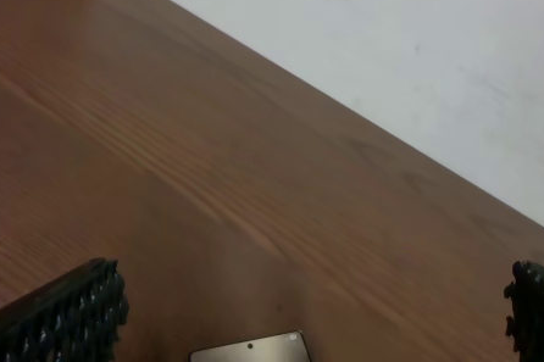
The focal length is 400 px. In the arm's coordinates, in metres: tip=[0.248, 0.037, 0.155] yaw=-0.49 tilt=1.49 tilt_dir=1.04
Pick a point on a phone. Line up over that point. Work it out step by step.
Phone: at (289, 341)
Where the gripper would land: below the picture
Gap right in the picture ~ 0.054 m
Gap up in the picture ~ 0.088 m
Picture right, in the arm's axes = (cos(yaw), sin(yaw)) = (cos(-0.49), sin(-0.49)) = (0.882, -0.471)
Picture up, in the arm's axes = (-sin(yaw), cos(yaw)) = (0.471, 0.882)
Move = gap right * picture right + gap up * picture up = 0.054 * (0.882, -0.471) + 0.088 * (0.471, 0.882) = (0.089, 0.052) m
Goal = tip + move = (0.248, 0.037) + (0.089, 0.052) = (0.337, 0.089) m
Length of the move = sqrt(0.089**2 + 0.052**2) = 0.103 m
Lined up to begin with (within 0.02 m)? 0.103 >= 0.02, so no
